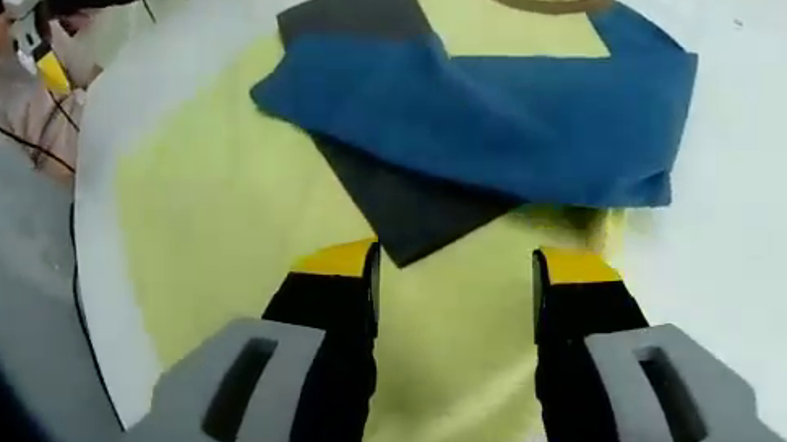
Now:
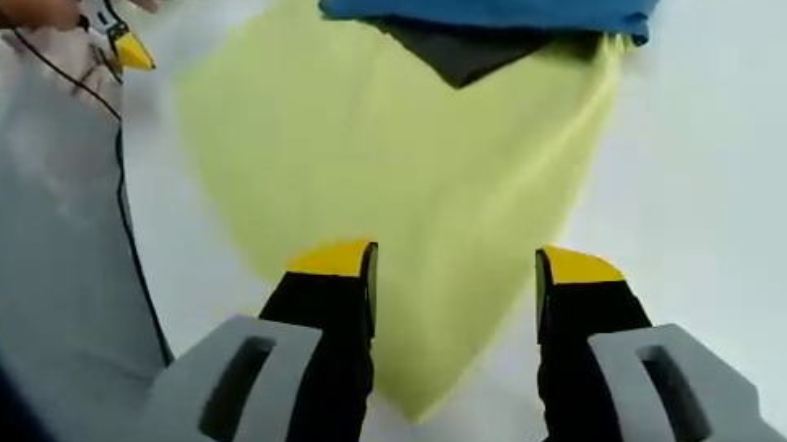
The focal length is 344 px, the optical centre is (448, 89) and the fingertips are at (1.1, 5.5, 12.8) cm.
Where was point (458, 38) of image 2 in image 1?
[410, 181]
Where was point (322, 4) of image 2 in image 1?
[254, 92]
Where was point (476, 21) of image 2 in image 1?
[432, 166]
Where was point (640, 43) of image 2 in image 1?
[659, 205]
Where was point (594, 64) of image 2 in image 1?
[591, 238]
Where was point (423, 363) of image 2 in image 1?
out of view
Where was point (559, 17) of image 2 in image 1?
[548, 172]
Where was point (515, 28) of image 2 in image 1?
[485, 187]
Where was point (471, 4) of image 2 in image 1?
[431, 127]
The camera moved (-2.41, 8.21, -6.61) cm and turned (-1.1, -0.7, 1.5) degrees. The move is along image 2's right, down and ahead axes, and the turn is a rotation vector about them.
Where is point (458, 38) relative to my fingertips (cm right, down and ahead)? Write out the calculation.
Same point in image 1: (410, 181)
Lens distortion: small
Without the rotation = (410, 181) rotated by (1.1, 0.7, -1.5) degrees = (417, 175)
Disparity in y = 175 − 38 = 137 px
Pixels from centre = 175 − 89 = 86 px
Depth = (focal length × move down − pixels from centre × move ahead) / disparity = (344 × 8.21 − 86 × (-6.61)) / 137 = (2824.24 − (-568.46)) / 137 = 3392.7 / 137 = 24.8 cm
Right of the camera = (x − centre x) × depth / focal length = (458 − 448) × 24.8 / 344 = 0.7 cm
Down from the camera = (y − centre y) × depth / focal length = (38 − 89) × 24.8 / 344 = -3.7 cm
Offset = (right, down, depth) − fingertips = (0.7, -3.7, 24.8) − (1.1, 5.5, 12.8) = (-0.4, -9.2, 12.0) cm
Between the fingers? no
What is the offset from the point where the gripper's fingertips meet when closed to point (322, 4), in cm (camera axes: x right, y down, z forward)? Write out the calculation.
Same point in image 1: (254, 92)
Lens distortion: too large to triangulate
Depth ≈ 30.2 cm
Right of the camera ≈ -12.0 cm
Down from the camera ≈ -8.1 cm
Offset = (right, down, depth) − fingertips = (-12.0, -8.1, 30.2) − (1.1, 5.5, 12.8) = (-13.1, -13.6, 17.4) cm
Between the fingers? no
